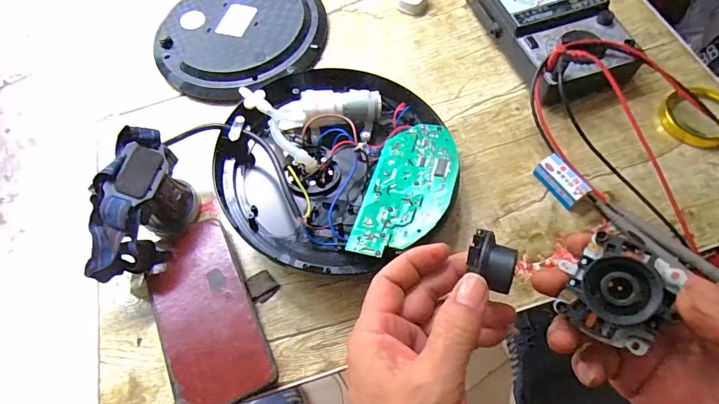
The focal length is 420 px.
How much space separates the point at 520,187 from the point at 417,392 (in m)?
0.27

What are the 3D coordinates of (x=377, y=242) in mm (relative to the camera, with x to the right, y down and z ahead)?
(15, 33, 345)

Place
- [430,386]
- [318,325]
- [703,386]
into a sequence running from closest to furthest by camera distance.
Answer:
[430,386], [703,386], [318,325]

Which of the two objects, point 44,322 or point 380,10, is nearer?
point 380,10

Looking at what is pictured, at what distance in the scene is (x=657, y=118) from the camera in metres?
0.44

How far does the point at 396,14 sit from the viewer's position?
0.53 meters

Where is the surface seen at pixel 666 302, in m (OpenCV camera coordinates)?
(0.163, 0.053, 0.222)

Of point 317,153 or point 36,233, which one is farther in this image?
point 36,233

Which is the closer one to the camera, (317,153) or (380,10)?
(317,153)

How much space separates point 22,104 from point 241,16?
995mm

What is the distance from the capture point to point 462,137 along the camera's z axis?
43.9 cm

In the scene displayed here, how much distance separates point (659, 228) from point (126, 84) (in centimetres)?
137.0

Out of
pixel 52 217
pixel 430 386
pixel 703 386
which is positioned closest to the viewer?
pixel 430 386

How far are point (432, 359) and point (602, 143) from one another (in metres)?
0.34

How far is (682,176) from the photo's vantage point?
0.41m

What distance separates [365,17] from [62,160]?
956mm

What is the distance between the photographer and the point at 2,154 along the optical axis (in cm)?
105.5

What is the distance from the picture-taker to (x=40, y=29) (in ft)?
4.22

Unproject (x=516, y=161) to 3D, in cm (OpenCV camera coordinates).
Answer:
(15.9, -4.0, 42.2)

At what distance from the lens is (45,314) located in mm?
911

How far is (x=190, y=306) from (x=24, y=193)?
93.9 centimetres

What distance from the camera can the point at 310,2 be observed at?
1.730ft

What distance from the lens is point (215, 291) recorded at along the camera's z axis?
14.48 inches
